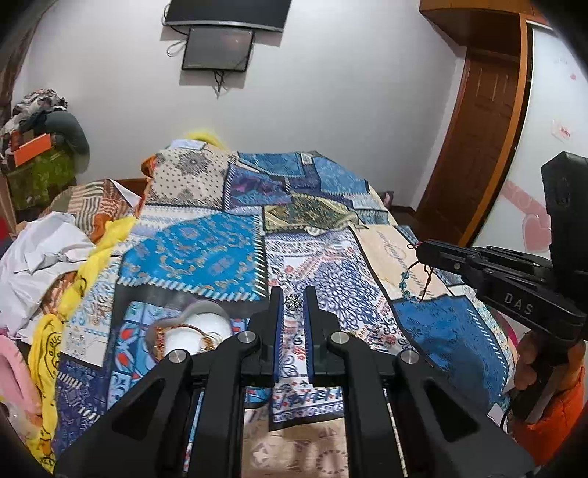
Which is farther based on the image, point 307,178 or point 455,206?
point 455,206

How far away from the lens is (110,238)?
1.304 feet

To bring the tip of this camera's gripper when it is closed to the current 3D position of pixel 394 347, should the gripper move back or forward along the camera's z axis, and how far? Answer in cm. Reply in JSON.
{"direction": "forward", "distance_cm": 8.4}

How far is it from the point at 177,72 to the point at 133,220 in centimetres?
111.7

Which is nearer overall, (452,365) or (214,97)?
(452,365)

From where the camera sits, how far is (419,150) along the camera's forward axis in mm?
1816

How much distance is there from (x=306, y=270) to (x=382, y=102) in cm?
169.7

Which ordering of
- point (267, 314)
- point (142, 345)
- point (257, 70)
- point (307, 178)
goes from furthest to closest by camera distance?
1. point (257, 70)
2. point (307, 178)
3. point (142, 345)
4. point (267, 314)

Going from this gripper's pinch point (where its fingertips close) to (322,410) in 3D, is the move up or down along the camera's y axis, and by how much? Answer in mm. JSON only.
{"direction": "down", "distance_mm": 109}

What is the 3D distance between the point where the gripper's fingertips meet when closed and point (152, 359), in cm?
16.9

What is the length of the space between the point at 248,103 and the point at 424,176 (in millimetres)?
1834

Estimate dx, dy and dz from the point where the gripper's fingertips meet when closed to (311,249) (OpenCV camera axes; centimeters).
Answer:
(2.8, -1.3, 26.0)

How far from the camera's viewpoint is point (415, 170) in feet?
6.430

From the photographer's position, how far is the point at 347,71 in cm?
123.9

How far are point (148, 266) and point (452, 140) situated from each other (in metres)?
2.355

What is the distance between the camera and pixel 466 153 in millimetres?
1458

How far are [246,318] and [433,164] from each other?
2.328 metres

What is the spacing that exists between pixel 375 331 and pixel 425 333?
6.9cm

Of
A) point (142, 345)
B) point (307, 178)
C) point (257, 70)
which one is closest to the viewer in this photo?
point (142, 345)

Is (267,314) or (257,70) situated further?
(257,70)

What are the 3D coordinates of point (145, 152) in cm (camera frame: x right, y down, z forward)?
(-99.6, -56.4, 118.8)

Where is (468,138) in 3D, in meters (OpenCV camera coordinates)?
(1.541, -0.874, 1.415)

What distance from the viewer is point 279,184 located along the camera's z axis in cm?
73.9

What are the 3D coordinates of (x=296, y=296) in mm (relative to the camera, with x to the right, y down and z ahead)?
(2, 82, 306)

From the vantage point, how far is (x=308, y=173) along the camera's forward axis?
82.7cm

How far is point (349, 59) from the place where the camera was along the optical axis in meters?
1.183

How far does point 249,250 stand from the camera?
36.3 centimetres
